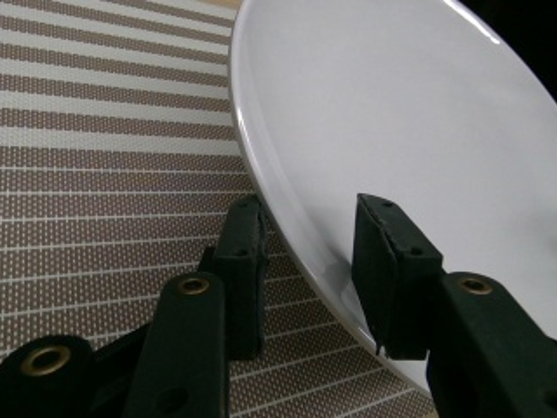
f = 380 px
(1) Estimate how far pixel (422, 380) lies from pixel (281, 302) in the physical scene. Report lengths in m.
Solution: They're about 0.093 m apart.
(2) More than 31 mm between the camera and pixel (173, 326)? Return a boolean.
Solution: True
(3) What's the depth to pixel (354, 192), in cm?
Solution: Pixel (354, 192) sits about 12.8 cm away.
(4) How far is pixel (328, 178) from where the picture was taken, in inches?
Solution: Its depth is about 4.9 in.
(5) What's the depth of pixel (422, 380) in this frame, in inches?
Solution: Estimated at 3.6 in.
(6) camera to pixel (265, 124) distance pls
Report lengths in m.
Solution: It's roughly 0.111 m from the lens.
